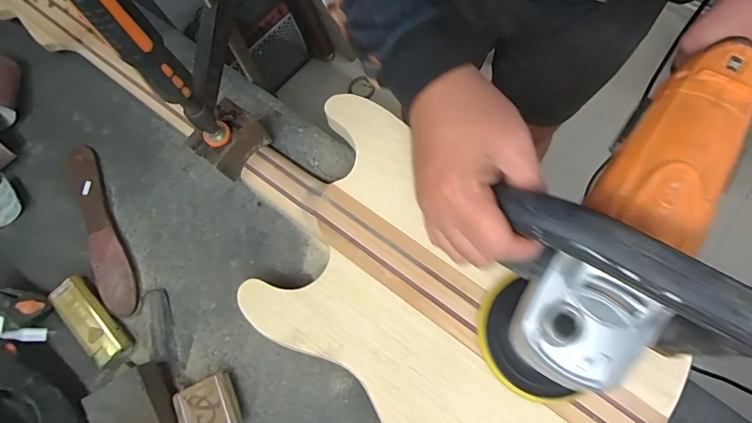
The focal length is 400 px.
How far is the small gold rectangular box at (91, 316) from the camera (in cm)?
43.5
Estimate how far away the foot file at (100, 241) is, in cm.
47.5
